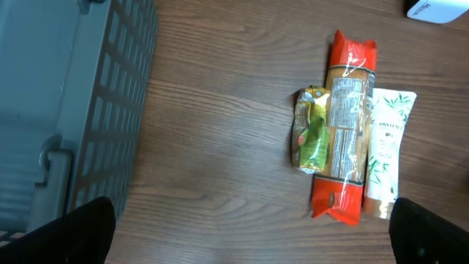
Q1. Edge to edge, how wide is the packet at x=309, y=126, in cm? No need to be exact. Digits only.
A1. 5

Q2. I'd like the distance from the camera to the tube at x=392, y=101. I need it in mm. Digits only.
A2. 441

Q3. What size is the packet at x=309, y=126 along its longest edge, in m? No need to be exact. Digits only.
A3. 0.13

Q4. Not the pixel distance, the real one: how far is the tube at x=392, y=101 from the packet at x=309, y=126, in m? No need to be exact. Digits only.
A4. 0.16

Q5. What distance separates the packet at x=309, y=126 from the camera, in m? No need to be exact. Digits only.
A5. 0.40

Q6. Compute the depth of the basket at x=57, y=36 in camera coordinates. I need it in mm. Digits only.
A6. 398

